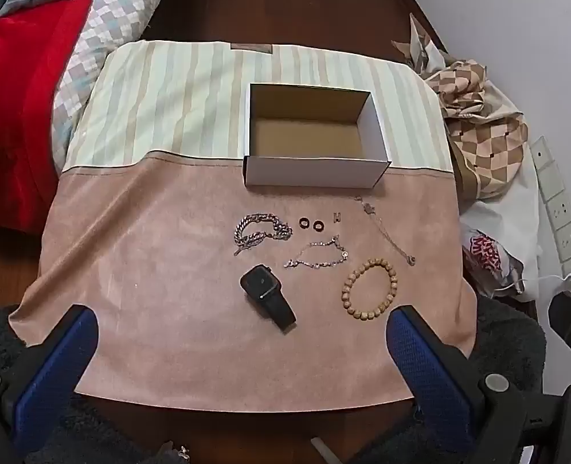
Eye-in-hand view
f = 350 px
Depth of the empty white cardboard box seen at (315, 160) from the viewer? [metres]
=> 0.404 m
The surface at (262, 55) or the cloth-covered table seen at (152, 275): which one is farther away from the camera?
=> the surface at (262, 55)
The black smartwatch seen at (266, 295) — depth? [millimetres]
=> 360 mm
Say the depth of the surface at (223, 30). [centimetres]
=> 120.0 cm
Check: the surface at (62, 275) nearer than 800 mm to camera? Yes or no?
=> yes
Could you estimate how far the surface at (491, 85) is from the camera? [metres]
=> 0.902 m
